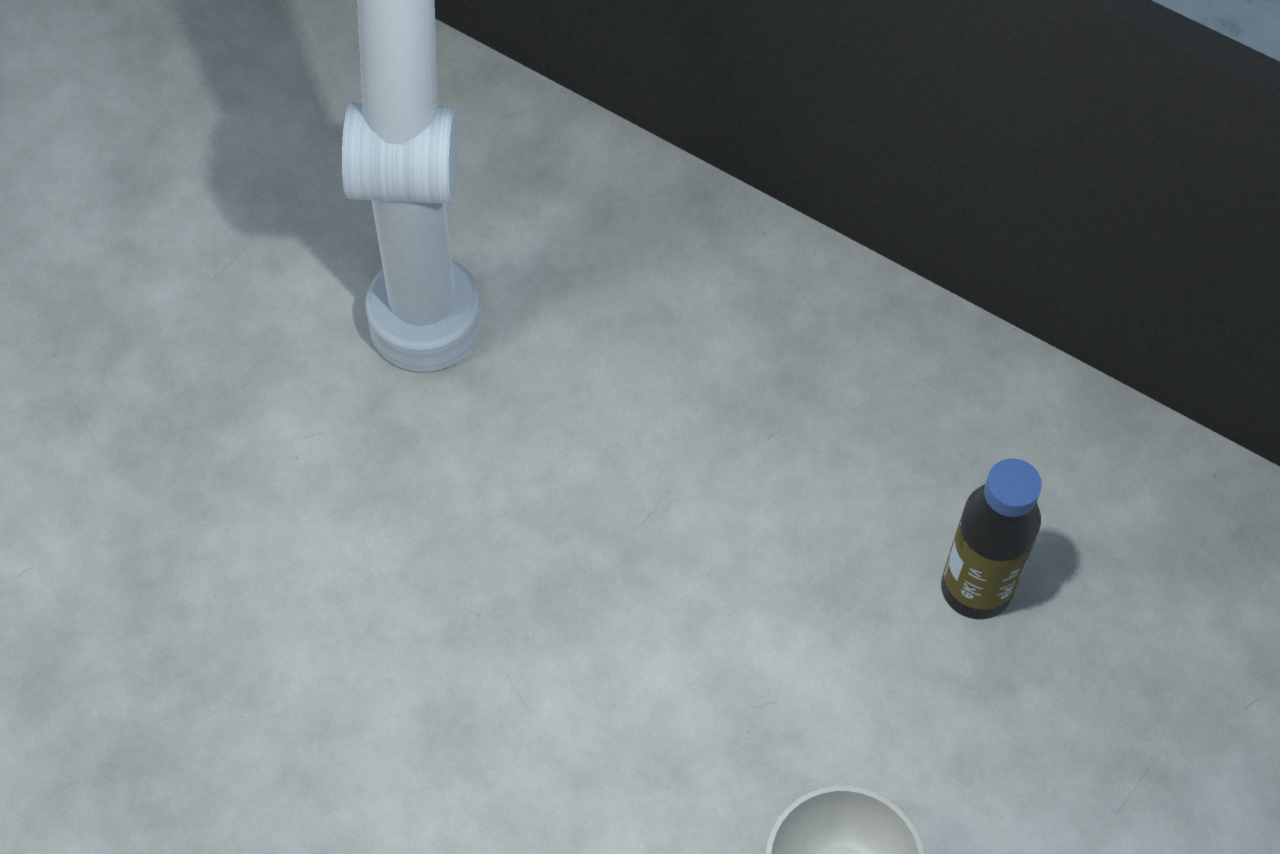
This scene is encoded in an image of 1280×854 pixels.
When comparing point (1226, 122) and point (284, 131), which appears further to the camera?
point (284, 131)

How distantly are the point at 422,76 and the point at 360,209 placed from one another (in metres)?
0.268

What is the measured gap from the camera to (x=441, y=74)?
4.884 ft

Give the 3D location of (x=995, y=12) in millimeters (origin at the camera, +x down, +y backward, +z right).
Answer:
(-228, -1173, 195)

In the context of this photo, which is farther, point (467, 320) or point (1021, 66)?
point (467, 320)

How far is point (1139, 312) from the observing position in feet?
4.290

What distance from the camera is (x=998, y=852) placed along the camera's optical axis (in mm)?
1224

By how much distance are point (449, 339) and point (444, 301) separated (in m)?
0.026

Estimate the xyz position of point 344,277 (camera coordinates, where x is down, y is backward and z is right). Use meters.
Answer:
(-0.098, -1.407, -0.194)

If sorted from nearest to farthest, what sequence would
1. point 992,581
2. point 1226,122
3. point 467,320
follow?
point 1226,122 → point 992,581 → point 467,320

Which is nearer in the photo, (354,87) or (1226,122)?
(1226,122)

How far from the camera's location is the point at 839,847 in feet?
4.002

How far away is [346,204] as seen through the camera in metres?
1.435

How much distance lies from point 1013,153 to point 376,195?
374 mm

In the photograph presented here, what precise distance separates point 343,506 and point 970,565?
0.386 m

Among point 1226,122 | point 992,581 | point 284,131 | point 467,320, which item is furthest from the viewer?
point 284,131

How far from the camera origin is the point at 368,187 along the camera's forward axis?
1208 mm

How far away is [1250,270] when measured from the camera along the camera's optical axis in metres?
1.218

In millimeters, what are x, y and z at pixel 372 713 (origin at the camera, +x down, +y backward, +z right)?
(169, -1260, -158)

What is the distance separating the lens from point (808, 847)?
121.9 centimetres

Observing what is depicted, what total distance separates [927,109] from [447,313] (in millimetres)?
325

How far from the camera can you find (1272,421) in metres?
1.316
